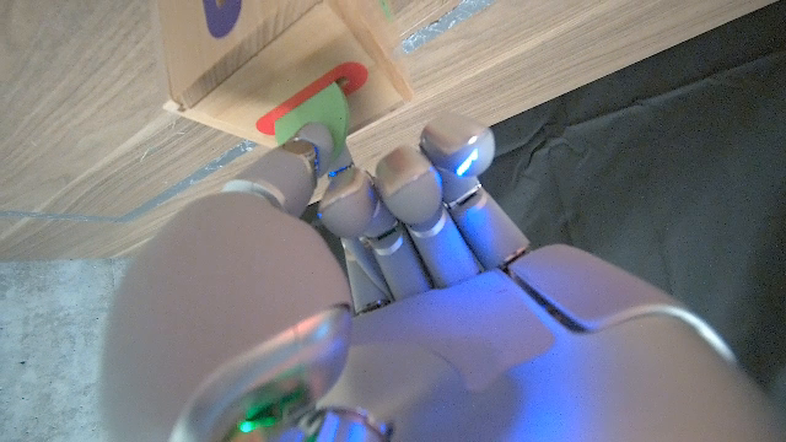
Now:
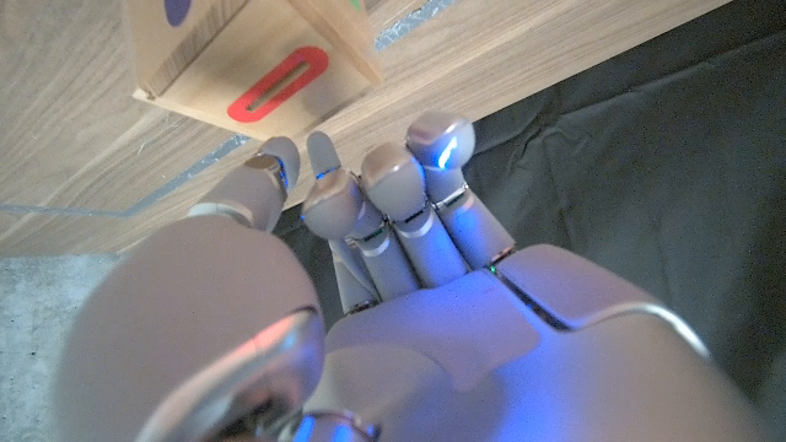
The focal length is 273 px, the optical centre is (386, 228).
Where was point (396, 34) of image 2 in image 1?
[411, 46]
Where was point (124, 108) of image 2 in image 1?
[129, 115]
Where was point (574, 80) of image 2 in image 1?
[580, 92]
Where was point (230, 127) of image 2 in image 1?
[248, 142]
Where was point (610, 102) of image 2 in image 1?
[616, 114]
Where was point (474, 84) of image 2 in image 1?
[483, 94]
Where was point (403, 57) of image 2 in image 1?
[416, 67]
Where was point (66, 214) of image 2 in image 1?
[62, 219]
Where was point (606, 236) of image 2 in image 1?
[610, 247]
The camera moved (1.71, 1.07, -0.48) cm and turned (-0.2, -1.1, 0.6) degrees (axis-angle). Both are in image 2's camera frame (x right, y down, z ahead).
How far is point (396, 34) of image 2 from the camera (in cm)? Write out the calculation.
Same point in image 1: (411, 46)
Lens distortion: small, but non-square pixels can throw off triangulation
Estimated depth ~ 25.5 cm
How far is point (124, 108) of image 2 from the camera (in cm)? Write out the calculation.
Same point in image 1: (129, 115)
Lens distortion: small, but non-square pixels can throw off triangulation
Estimated depth ~ 24.7 cm
